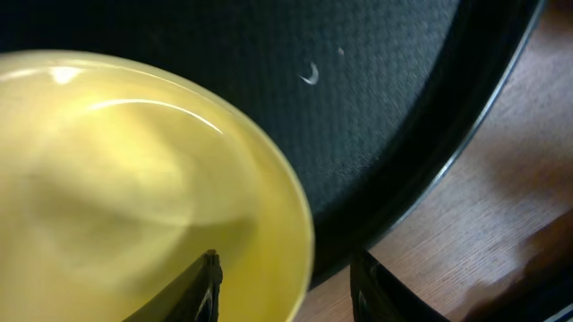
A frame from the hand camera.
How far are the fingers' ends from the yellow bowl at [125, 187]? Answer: roughly 0.078 m
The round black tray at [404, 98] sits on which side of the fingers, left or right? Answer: It's right for the round black tray at [404, 98].
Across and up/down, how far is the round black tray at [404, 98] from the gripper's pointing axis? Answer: Shift 0.056 m to the right and 0.039 m up.
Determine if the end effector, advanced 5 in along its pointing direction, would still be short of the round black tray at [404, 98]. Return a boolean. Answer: false
